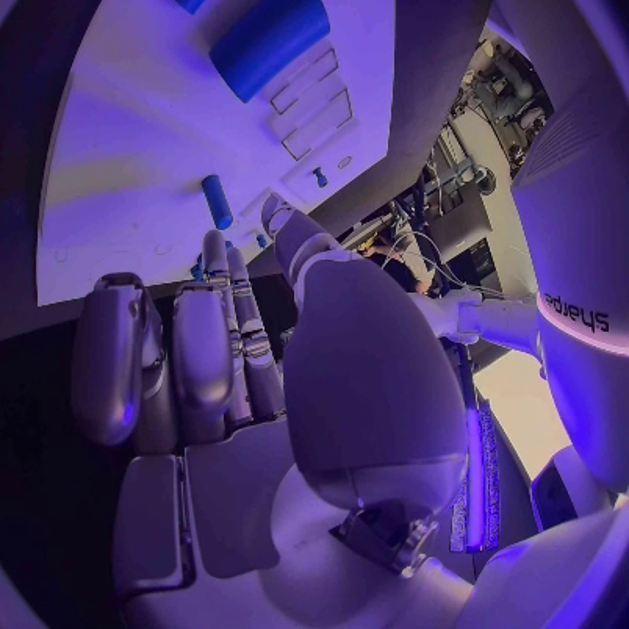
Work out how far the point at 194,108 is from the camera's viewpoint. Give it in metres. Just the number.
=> 0.097
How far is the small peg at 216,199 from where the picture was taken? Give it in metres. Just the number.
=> 0.153
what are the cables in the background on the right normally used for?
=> they're normally used to carry power or data between devices.
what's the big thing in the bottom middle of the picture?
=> a robot hand
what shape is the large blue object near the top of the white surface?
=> it's a thick block with a curved, rounded side.
